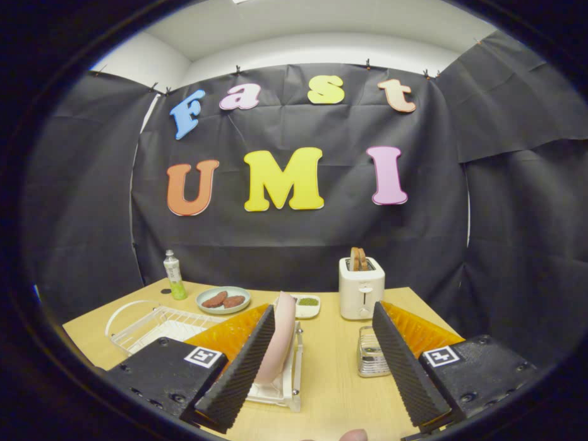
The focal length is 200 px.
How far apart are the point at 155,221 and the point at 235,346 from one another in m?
1.143

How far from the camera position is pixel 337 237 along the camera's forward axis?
0.849 m

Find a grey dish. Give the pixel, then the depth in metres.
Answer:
(223, 299), 0.657 metres

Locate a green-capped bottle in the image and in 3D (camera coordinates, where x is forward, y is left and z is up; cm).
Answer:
(174,275), at (63.6, 45.9, -22.6)

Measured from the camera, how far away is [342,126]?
34.82 inches

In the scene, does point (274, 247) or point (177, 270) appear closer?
point (177, 270)

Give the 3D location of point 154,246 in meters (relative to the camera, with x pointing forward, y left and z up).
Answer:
(0.941, 0.805, -0.153)

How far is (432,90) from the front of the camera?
0.769m

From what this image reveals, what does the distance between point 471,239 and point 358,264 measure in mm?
672

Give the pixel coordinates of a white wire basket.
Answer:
(153, 322)

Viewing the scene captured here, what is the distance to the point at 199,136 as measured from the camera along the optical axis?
93.1cm

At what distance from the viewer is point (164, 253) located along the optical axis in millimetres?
942

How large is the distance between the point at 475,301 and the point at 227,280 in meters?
1.217

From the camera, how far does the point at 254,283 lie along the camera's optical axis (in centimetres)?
88.3

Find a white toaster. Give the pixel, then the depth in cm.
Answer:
[362, 287], 49.0 cm

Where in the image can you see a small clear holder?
[372,354]

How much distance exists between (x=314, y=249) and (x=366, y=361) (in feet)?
2.031

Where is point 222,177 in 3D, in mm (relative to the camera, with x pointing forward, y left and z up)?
(928, 352, 239)

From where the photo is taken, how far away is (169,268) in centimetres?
62.7

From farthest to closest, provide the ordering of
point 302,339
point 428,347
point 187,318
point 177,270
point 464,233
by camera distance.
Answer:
point 464,233 → point 177,270 → point 187,318 → point 302,339 → point 428,347

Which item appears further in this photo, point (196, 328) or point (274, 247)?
point (274, 247)

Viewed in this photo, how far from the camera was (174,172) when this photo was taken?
94.1 centimetres

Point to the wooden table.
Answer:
[333,379]
